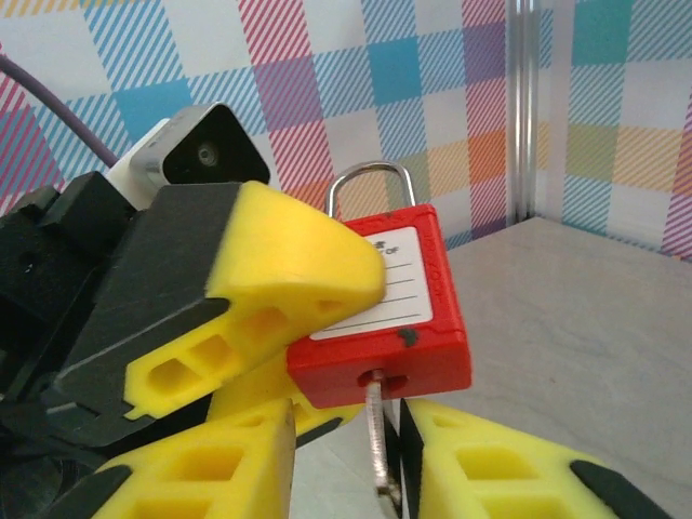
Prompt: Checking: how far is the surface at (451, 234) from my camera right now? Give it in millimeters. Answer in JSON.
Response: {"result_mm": 803}

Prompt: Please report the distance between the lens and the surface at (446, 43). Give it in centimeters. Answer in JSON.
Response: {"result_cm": 66.7}

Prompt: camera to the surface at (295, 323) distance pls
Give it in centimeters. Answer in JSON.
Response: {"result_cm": 9.1}

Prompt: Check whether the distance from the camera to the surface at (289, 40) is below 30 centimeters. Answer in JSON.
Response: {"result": false}

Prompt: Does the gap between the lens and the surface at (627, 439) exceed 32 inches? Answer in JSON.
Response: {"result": false}

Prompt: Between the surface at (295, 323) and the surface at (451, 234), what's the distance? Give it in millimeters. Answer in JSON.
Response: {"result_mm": 748}

